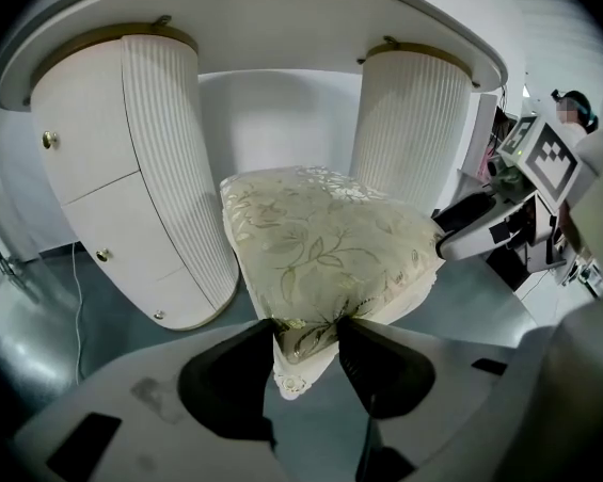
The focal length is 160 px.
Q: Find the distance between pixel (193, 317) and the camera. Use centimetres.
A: Roughly 39.7 cm.
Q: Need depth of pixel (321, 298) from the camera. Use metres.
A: About 0.097 m.
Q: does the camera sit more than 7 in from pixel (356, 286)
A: no
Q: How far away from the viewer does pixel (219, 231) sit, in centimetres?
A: That's 43.0 cm.
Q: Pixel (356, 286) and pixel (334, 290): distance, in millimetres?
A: I get 16 mm.
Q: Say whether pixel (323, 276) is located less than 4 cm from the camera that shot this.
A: no
